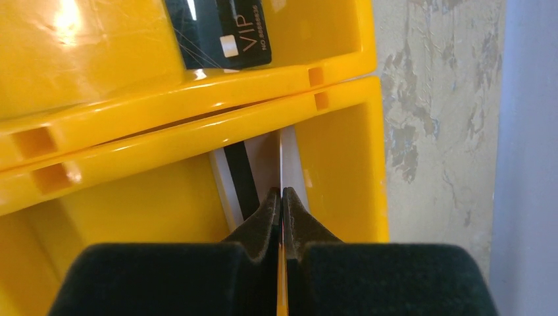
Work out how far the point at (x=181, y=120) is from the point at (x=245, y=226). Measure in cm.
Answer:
3.9 centimeters.
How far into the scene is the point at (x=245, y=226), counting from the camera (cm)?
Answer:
9.1 centimeters.
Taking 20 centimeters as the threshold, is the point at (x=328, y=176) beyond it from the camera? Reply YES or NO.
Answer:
NO.
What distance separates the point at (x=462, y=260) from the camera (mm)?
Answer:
33 millimeters.
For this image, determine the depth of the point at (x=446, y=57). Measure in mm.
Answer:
281 millimeters.
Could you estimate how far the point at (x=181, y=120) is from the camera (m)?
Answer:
0.089 meters.
